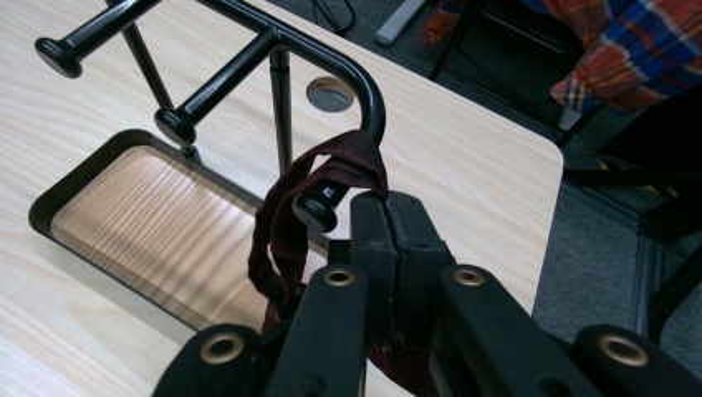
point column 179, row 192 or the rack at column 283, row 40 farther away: point column 179, row 192
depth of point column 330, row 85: 39 centimeters
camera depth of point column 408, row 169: 34 centimeters
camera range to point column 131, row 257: 25 centimeters
